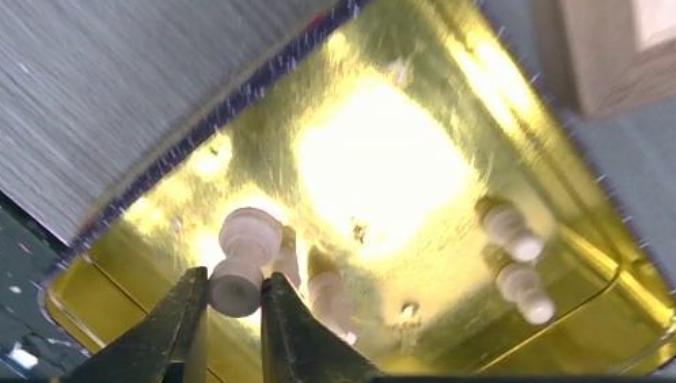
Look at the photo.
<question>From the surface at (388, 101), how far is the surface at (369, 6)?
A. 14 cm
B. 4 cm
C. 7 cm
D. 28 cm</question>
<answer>B</answer>
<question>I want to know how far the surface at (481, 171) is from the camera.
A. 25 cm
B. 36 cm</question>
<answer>A</answer>
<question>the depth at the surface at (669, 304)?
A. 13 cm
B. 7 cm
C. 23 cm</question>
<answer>C</answer>
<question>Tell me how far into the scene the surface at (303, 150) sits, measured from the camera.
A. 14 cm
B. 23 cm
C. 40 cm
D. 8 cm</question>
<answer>B</answer>
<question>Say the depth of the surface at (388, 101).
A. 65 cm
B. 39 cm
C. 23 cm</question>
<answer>C</answer>
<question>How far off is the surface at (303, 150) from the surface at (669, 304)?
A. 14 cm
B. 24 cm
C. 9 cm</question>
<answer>A</answer>
